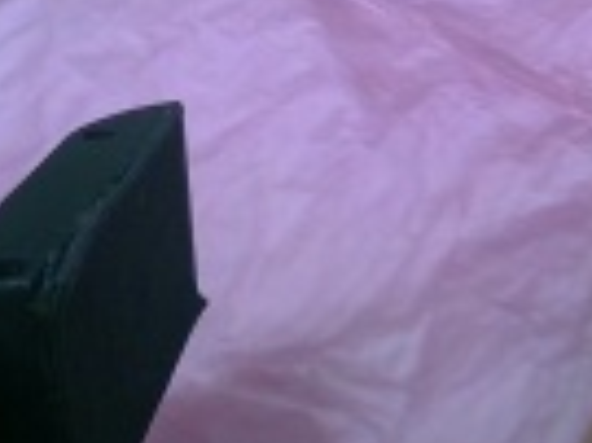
pixel <67, 221> vs pixel <392, 168> nearer: Pixel <67, 221>
pixel <278, 103> camera distance: 0.140 m
lens-to-pixel <6, 54> distance: 0.150 m
range pixel <67, 221> to pixel <234, 304>: 0.048 m
pixel <567, 46> distance to camera: 0.139 m
pixel <392, 168> ↔ pixel <6, 54> distance: 0.063 m
